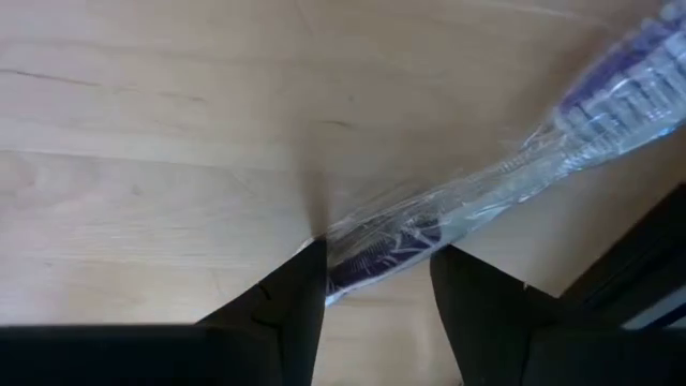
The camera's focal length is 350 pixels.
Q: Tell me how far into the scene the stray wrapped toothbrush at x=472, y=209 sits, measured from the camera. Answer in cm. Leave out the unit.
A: 9.4
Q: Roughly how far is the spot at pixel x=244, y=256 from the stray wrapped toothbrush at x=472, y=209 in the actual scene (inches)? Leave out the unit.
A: 2.8
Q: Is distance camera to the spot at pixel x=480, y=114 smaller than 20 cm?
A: Yes
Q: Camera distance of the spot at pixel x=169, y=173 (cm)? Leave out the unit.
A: 8.8
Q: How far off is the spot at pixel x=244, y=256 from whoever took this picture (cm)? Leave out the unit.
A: 11.2
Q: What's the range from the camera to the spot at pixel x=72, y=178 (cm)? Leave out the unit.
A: 9.0
